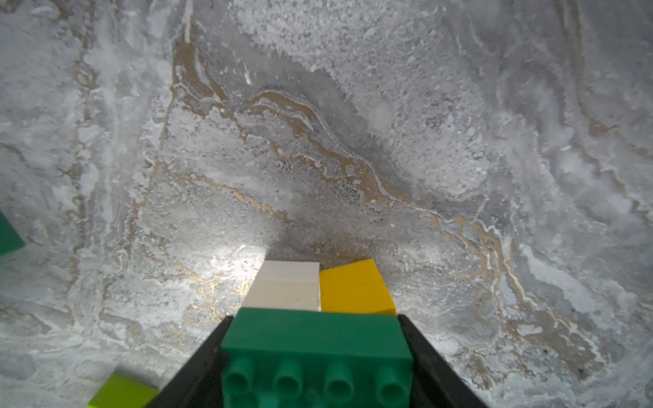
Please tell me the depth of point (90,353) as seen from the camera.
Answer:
about 14 cm
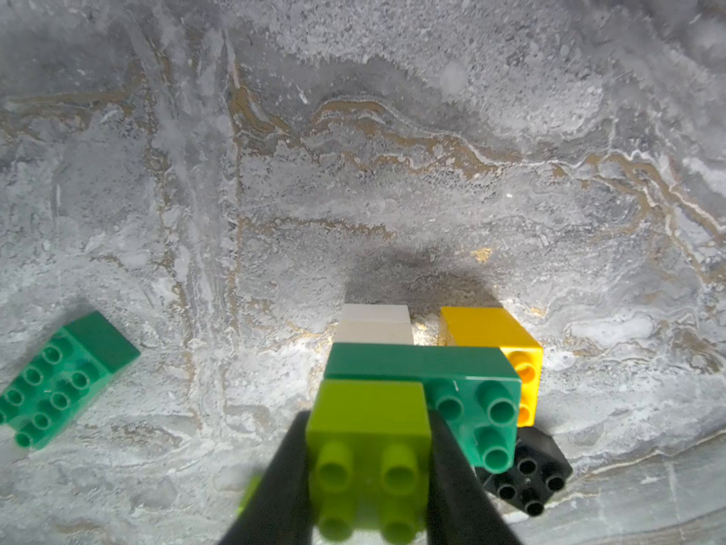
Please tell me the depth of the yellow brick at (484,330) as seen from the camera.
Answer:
about 12 cm
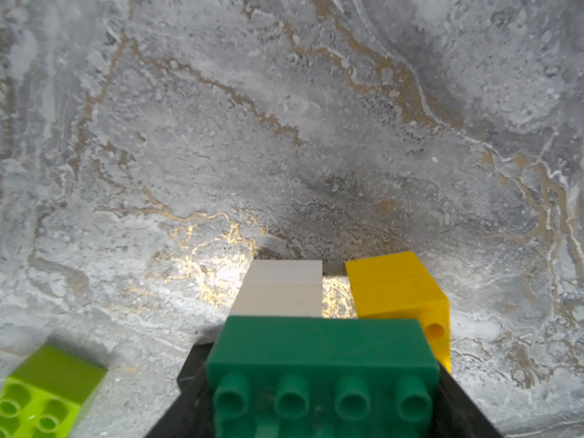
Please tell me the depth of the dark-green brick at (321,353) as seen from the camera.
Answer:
about 8 cm
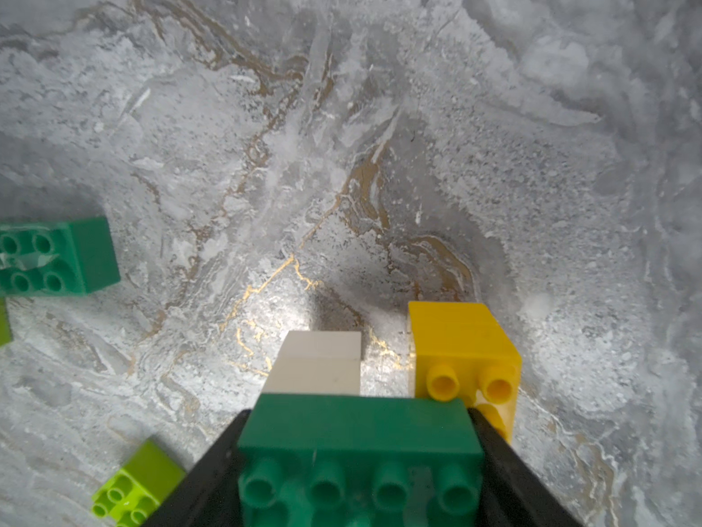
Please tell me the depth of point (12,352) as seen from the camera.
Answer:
about 18 cm
